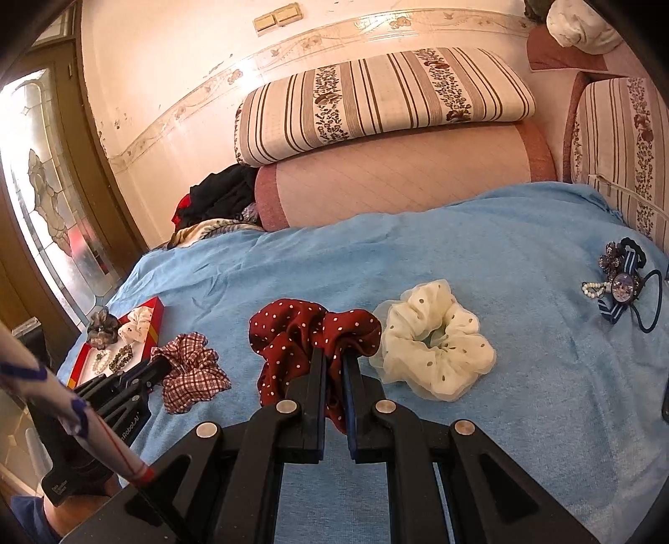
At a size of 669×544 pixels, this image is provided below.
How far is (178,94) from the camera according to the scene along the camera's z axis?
686mm

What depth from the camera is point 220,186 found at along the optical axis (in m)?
0.76

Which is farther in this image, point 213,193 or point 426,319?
point 213,193

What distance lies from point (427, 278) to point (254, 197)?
602 millimetres

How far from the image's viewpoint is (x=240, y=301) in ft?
1.30

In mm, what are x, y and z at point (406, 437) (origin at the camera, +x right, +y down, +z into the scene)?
(21, 40, 59)

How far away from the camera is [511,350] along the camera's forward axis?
0.634 feet

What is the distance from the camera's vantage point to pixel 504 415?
15.1 cm

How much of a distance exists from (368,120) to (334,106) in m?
0.09

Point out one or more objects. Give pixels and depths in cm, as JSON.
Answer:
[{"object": "red polka-dot scrunchie", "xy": [301, 330], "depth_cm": 12.6}, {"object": "cream dotted scrunchie", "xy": [435, 339], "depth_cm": 22.5}]

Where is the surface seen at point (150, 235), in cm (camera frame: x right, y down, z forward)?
(-97.1, -29.0, 112.0)

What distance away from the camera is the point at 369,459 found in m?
0.06

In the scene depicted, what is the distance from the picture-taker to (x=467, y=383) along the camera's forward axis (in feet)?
0.59

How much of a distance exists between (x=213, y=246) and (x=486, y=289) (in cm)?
63.4

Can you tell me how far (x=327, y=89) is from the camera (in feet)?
1.57

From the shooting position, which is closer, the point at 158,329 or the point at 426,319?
the point at 426,319

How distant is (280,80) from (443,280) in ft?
2.30
